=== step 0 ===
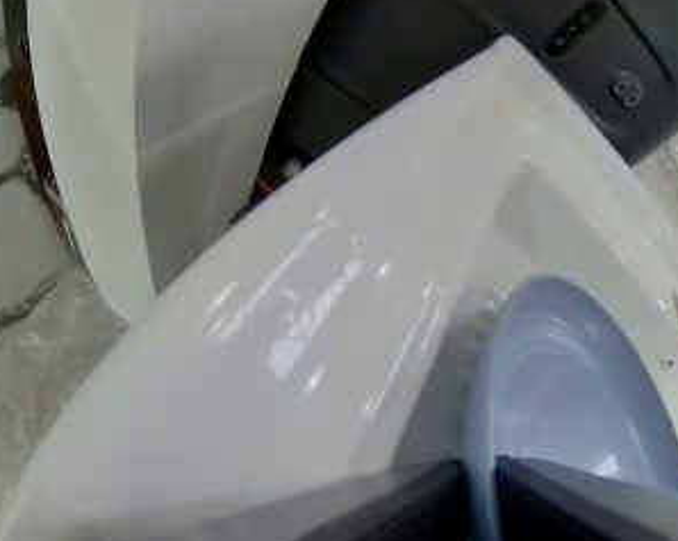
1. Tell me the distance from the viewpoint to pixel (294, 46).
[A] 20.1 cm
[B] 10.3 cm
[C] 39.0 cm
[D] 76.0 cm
C
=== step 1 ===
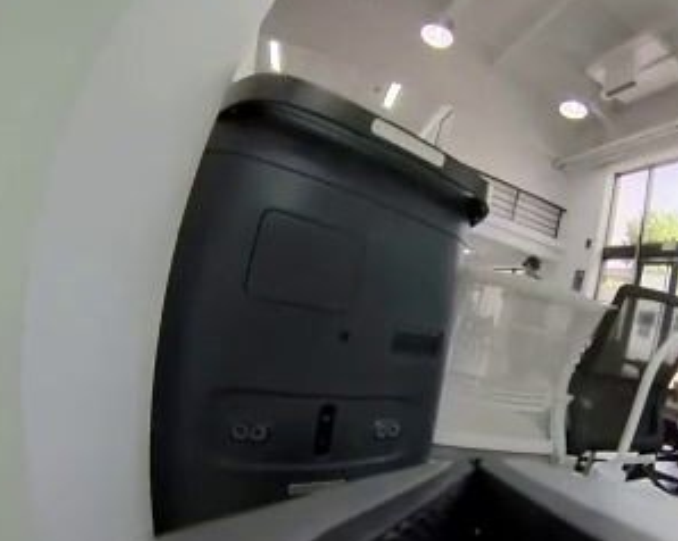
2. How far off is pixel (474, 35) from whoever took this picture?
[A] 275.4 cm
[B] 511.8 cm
B
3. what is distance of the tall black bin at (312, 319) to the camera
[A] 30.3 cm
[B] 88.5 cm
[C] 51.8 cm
C
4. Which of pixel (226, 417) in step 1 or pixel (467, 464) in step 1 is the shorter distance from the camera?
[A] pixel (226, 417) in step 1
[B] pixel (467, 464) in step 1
B
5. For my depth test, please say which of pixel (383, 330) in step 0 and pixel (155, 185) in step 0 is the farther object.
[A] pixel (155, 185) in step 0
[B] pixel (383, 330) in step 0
A
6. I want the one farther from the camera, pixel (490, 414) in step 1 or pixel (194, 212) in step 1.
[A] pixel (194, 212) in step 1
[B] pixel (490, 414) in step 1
B
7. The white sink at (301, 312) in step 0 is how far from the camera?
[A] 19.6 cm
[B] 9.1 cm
B
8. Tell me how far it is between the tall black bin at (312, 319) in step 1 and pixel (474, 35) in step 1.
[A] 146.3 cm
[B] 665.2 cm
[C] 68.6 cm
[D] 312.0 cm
B
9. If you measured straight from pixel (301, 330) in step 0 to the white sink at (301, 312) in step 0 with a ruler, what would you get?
0.6 cm
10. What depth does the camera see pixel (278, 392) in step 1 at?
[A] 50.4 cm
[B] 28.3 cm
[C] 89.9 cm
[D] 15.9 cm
A
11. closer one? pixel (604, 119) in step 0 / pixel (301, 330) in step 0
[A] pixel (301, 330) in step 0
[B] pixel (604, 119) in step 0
A
